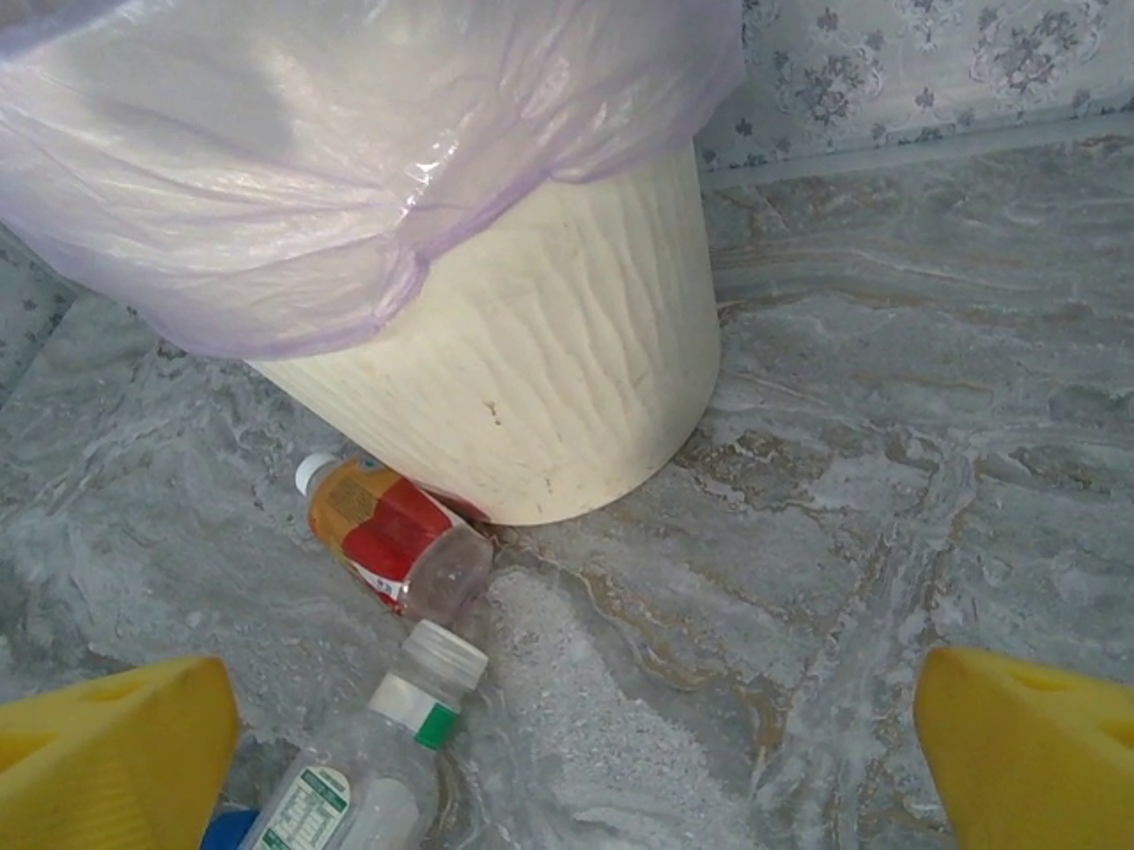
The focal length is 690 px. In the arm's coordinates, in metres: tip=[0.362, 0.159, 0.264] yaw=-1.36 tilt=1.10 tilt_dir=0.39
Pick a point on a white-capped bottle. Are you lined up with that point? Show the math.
White-capped bottle: at (364, 762)
Where the gripper would land if it went straight down: (778, 843)
Gap right in the image ~ -0.163 m
Gap up in the image ~ 0.033 m
Image right, in the arm's axes = (cos(yaw), sin(yaw)) = (cos(-1.36), sin(-1.36)) = (0.209, -0.978)
Image up, in the arm's axes = (-sin(yaw), cos(yaw)) = (0.978, 0.209)
Move = gap right * image right + gap up * image up = -0.163 * (0.209, -0.978) + 0.033 * (0.978, 0.209) = (-0.002, 0.166) m
Goal = tip + move = (0.362, 0.159) + (-0.002, 0.166) = (0.360, 0.325) m
Distance to move = sqrt((-0.002)**2 + 0.166**2) = 0.166 m
Lined up (within 0.02 m)? 0.166 >= 0.02, so no
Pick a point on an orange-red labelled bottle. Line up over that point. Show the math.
Orange-red labelled bottle: at (381, 532)
Where the gripper would land if it went straight down: (778, 843)
Gap right in the image ~ -0.166 m
Gap up in the image ~ 0.139 m
Image right, in the arm's axes = (cos(yaw), sin(yaw)) = (cos(-1.36), sin(-1.36)) = (0.209, -0.978)
Image up, in the arm's axes = (-sin(yaw), cos(yaw)) = (0.978, 0.209)
Move = gap right * image right + gap up * image up = -0.166 * (0.209, -0.978) + 0.139 * (0.978, 0.209) = (0.101, 0.191) m
Goal = tip + move = (0.362, 0.159) + (0.101, 0.191) = (0.463, 0.350) m
Distance to move = sqrt(0.101**2 + 0.191**2) = 0.216 m
Lined up before moving (within 0.02 m)? 0.216 >= 0.02, so no
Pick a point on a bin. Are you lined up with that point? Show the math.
Bin: at (532, 355)
Where the gripper would land if it went straight down: (778, 843)
Gap right in the image ~ -0.047 m
Gap up in the image ~ 0.152 m
Image right, in the arm's axes = (cos(yaw), sin(yaw)) = (cos(-1.36), sin(-1.36)) = (0.209, -0.978)
Image up, in the arm's axes = (-sin(yaw), cos(yaw)) = (0.978, 0.209)
Move = gap right * image right + gap up * image up = -0.047 * (0.209, -0.978) + 0.152 * (0.978, 0.209) = (0.139, 0.078) m
Goal = tip + move = (0.362, 0.159) + (0.139, 0.078) = (0.501, 0.237) m
Distance to move = sqrt(0.139**2 + 0.078**2) = 0.159 m
Lined up (within 0.02 m)? 0.159 >= 0.02, so no
